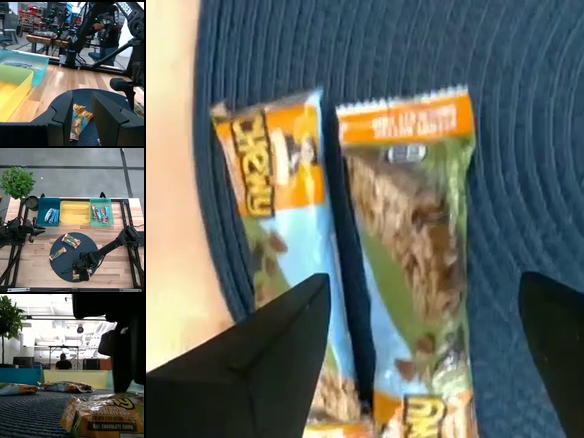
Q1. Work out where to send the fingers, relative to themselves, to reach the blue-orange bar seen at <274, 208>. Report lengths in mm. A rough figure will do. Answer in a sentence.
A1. Expressed in the hand's own frame, the displacement to the blue-orange bar seen at <274, 208> is 47mm left, 15mm up and 23mm forward.

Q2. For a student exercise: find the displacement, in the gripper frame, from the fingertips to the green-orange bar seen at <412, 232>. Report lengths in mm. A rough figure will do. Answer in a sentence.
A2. My fingers reach the green-orange bar seen at <412, 232> once I move 3mm left, 11mm up and 13mm forward.

